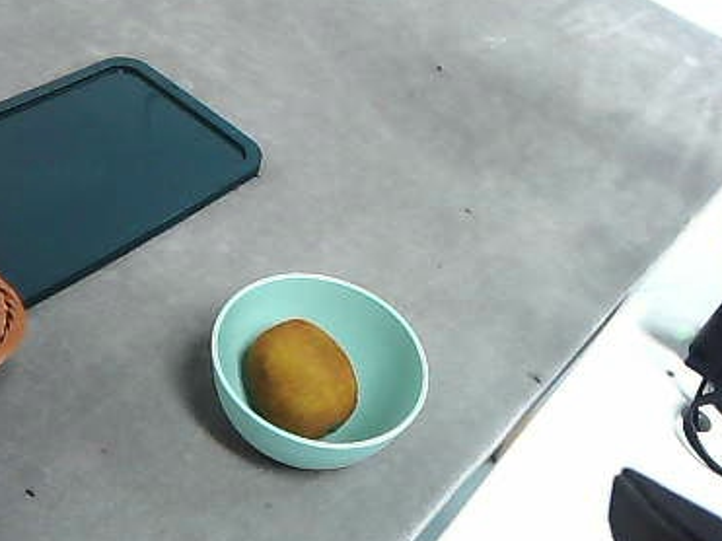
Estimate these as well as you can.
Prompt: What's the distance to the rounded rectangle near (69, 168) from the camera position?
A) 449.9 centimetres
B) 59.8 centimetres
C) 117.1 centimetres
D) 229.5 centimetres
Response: B

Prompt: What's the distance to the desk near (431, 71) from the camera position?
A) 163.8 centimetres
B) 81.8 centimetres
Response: B

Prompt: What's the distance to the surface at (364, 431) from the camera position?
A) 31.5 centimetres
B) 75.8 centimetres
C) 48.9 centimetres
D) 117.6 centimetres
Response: C

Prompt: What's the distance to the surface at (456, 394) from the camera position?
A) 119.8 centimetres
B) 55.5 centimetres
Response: B

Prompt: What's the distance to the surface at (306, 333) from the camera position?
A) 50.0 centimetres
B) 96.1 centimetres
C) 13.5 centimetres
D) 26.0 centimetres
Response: A

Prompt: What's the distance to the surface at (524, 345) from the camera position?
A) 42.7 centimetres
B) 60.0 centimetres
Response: B

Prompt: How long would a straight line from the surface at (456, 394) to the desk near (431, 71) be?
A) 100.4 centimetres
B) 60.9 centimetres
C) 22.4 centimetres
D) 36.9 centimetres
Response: D

